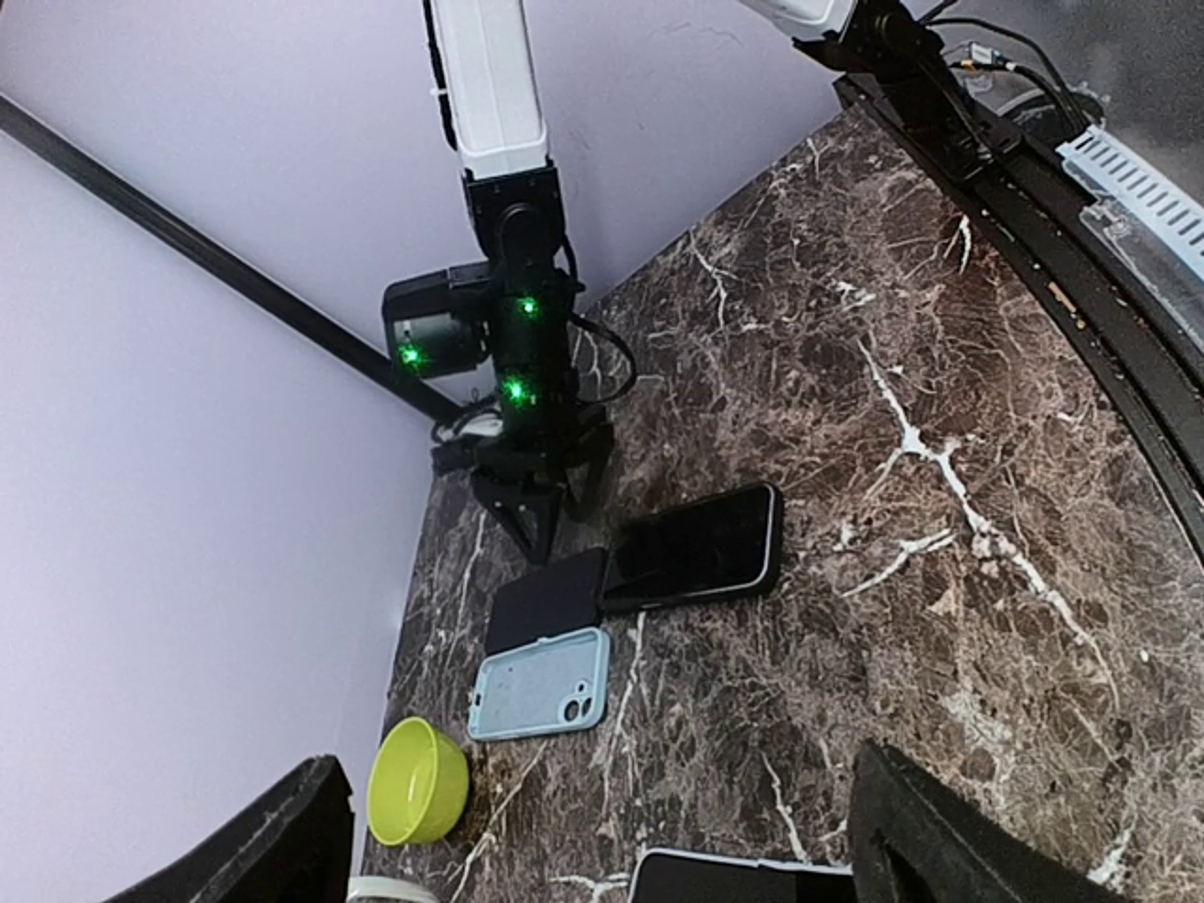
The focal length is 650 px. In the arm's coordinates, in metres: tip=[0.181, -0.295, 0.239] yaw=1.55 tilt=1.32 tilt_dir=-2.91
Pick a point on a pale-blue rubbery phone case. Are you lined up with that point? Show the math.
Pale-blue rubbery phone case: at (540, 687)
Going straight down, the gripper lands at: (976, 848)
Error right in the image ≈ -0.281 m
Error up in the image ≈ 0.187 m
Image right, in the arm's axes = (cos(yaw), sin(yaw)) = (cos(1.55), sin(1.55)) = (0.021, 1.000)
Image up, in the arm's axes = (-sin(yaw), cos(yaw)) = (-1.000, 0.021)
Move = error right * image right + error up * image up = -0.281 * (0.021, 1.000) + 0.187 * (-1.000, 0.021) = (-0.193, -0.277) m
New position = tip + move = (0.181, -0.295) + (-0.193, -0.277) = (-0.012, -0.572) m
Distance to move = sqrt((-0.193)^2 + (-0.277)^2) = 0.338 m
Lined up (within 0.02 m)? 0.338 >= 0.02, so no
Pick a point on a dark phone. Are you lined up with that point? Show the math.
Dark phone: at (712, 550)
Going straight down, the gripper lands at: (976, 848)
Error right in the image ≈ -0.106 m
Error up in the image ≈ 0.221 m
Image right, in the arm's axes = (cos(yaw), sin(yaw)) = (cos(1.55), sin(1.55)) = (0.021, 1.000)
Image up, in the arm's axes = (-sin(yaw), cos(yaw)) = (-1.000, 0.021)
Move = error right * image right + error up * image up = -0.106 * (0.021, 1.000) + 0.221 * (-1.000, 0.021) = (-0.223, -0.101) m
New position = tip + move = (0.181, -0.295) + (-0.223, -0.101) = (-0.042, -0.396) m
Distance to move = sqrt((-0.223)^2 + (-0.101)^2) = 0.245 m
Lined up (within 0.02 m)? 0.245 >= 0.02, so no
